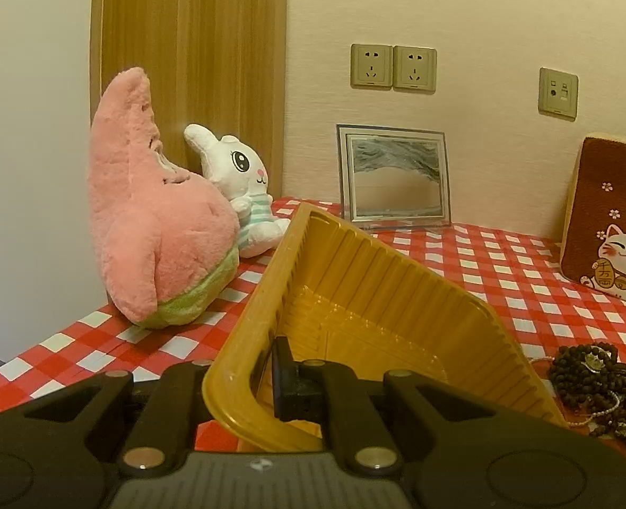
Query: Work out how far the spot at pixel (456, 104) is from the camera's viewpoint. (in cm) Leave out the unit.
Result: 68.4
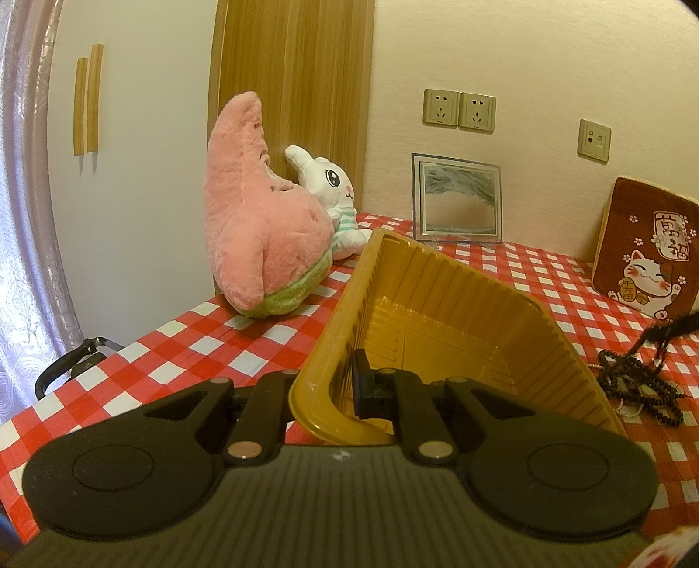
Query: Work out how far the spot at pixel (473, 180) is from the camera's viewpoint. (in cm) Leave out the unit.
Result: 61.2
